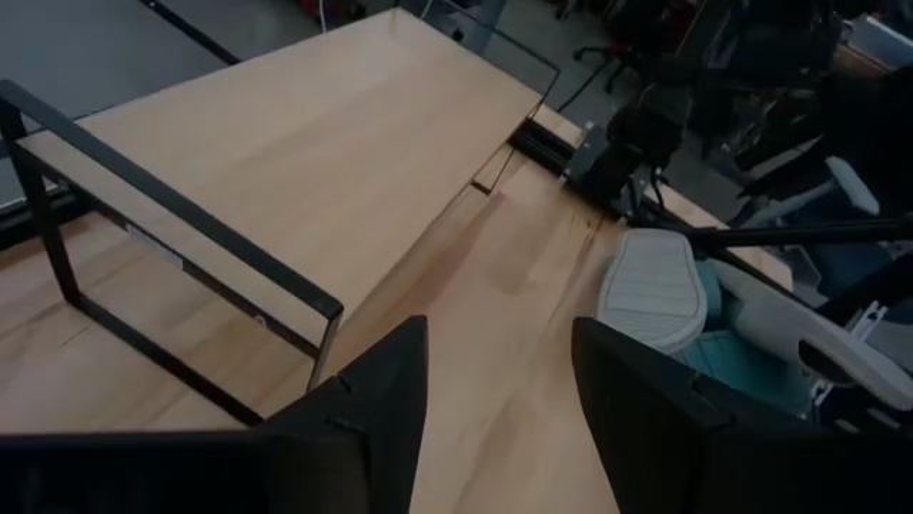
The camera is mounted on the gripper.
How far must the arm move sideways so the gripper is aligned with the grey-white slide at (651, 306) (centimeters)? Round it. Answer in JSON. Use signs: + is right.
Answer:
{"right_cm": 18}
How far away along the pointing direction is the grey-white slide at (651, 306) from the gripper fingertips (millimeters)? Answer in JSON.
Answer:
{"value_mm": 318}
